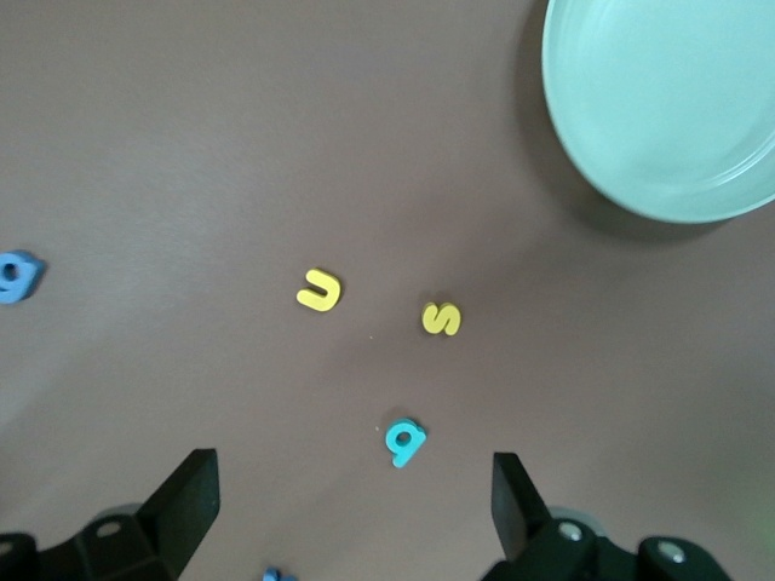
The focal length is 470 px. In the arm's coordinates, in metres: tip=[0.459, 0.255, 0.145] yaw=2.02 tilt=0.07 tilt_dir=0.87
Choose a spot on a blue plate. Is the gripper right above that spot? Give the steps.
Blue plate: pixel (660, 85)
Where the gripper would land: (364, 340)
Gap right in the image ≈ 0.184 m
Gap up in the image ≈ 0.160 m
Image right, in the arm's axes = (cos(yaw), sin(yaw)) = (cos(2.02), sin(2.02)) = (-0.434, 0.901)
Image up, in the arm's axes = (-sin(yaw), cos(yaw)) = (-0.901, -0.434)
Move = gap right × image right + gap up × image up = 0.184 × (-0.434, 0.901) + 0.160 × (-0.901, -0.434) = (-0.224, 0.096) m
New position = tip + move = (0.459, 0.255) + (-0.224, 0.096) = (0.235, 0.351) m
Distance to move = √((-0.224)² + 0.096²) = 0.244 m
Lined up (within 0.02 m)? 0.244 ≥ 0.02, so no
